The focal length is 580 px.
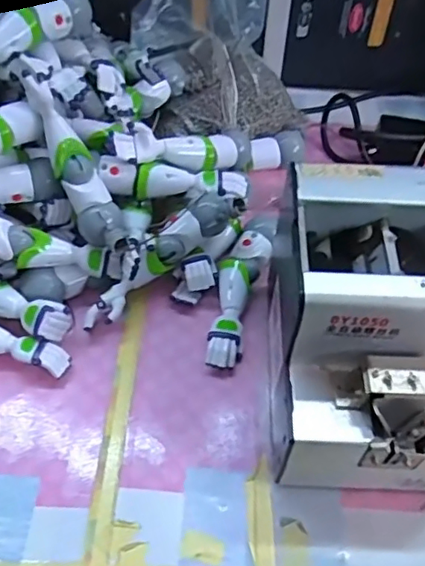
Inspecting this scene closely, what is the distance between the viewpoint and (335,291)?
33.5 cm

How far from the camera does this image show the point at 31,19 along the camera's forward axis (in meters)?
0.46

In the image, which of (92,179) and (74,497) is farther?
(92,179)

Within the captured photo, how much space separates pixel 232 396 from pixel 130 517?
11.8cm

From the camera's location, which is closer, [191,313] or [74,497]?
[74,497]

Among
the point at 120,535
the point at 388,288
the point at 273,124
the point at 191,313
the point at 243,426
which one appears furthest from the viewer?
the point at 273,124

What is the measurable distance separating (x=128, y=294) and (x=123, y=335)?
0.125 feet

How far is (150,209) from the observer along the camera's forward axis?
53.1 cm

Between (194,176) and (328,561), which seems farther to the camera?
(194,176)

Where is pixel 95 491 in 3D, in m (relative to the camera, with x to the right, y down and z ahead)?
(-0.081, 0.144, 0.397)

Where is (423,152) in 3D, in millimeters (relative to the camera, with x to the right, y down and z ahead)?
(208, -129, 586)

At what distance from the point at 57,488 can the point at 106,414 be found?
6.2cm

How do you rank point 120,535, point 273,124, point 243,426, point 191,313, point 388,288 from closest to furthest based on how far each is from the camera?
point 388,288
point 120,535
point 243,426
point 191,313
point 273,124

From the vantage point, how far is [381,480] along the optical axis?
405 mm

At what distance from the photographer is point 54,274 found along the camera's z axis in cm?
47.7

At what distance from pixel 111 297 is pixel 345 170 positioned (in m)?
0.20

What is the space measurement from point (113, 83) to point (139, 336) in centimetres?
21.7

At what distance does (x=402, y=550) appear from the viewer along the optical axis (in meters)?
0.39

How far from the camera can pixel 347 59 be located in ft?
2.22

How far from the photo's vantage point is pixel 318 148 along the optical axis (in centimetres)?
63.2

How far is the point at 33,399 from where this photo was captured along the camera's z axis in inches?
17.48

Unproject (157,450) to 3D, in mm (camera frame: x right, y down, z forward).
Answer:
(-40, 121, 418)

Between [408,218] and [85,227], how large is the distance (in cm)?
24.3
